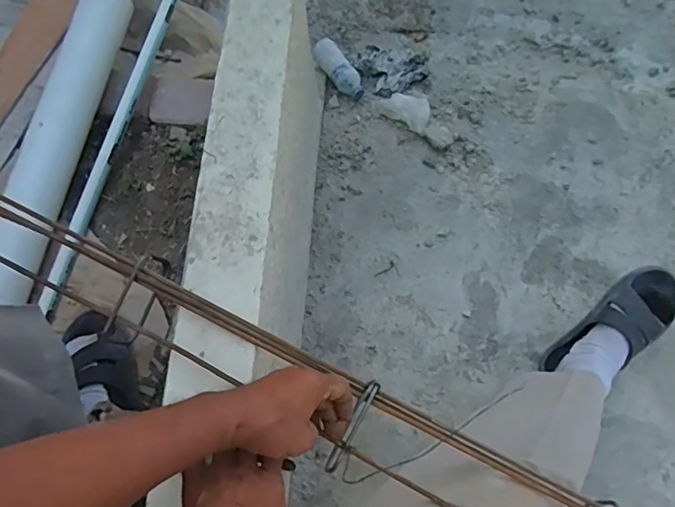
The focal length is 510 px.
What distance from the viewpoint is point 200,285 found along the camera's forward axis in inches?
23.32

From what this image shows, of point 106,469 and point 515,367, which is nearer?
point 106,469

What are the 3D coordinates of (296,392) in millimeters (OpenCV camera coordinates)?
(-37, 127, 462)

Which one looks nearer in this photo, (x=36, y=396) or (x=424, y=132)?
(x=36, y=396)

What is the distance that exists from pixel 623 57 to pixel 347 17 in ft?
2.306

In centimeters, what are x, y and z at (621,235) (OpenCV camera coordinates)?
(59.5, -3.7, 106.0)

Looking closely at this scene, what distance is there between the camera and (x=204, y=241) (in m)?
0.611

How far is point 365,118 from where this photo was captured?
1160 millimetres

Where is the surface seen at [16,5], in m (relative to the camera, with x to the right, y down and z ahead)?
(-0.649, -0.500, 1.028)

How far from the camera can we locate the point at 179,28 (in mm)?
1160

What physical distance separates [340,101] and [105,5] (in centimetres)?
51.4

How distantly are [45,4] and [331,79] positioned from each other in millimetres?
587

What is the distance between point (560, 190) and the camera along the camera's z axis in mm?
1093

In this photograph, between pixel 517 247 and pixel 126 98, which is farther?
pixel 517 247

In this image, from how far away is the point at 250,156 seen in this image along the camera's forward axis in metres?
0.645

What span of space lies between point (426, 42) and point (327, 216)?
1.847ft

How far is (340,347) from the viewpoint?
0.989 m

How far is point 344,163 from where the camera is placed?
110.0cm

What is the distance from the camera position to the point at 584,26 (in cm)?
129.0

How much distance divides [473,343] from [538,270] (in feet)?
0.685

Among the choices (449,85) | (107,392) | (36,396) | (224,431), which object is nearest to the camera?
(224,431)

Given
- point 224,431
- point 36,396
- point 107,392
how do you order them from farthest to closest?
1. point 107,392
2. point 36,396
3. point 224,431

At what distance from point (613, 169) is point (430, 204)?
418 mm
